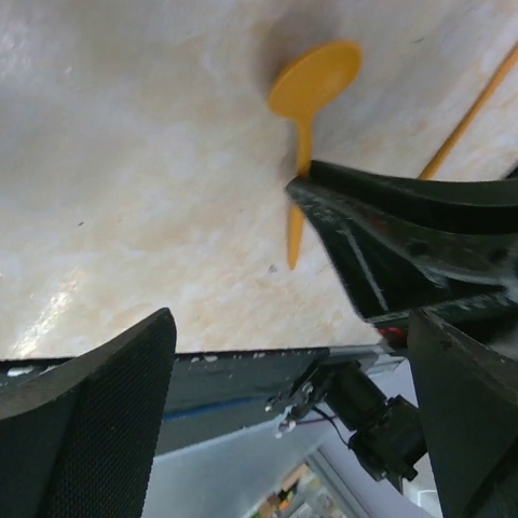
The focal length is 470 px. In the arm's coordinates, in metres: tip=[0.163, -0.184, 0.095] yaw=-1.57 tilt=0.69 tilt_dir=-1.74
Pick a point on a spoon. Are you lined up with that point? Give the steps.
Spoon: pixel (319, 75)
Where the gripper would land if lowered vertically: (156, 169)
Gap right in the picture ≈ 0.076 m
Gap up in the picture ≈ 0.016 m
Picture right, in the arm's axes = (cos(yaw), sin(yaw)) = (cos(-1.57), sin(-1.57)) = (0.001, -1.000)
Picture up, in the arm's axes = (-sin(yaw), cos(yaw)) = (1.000, 0.001)
Move = gap right × picture right + gap up × picture up = 0.076 × (0.001, -1.000) + 0.016 × (1.000, 0.001) = (0.016, -0.076) m
Goal = tip + move = (0.163, -0.184) + (0.016, -0.076) = (0.179, -0.260) m
Length of the move = √(0.016² + (-0.076)²) = 0.078 m
Lined up (within 0.02 m)? 0.078 ≥ 0.02, so no
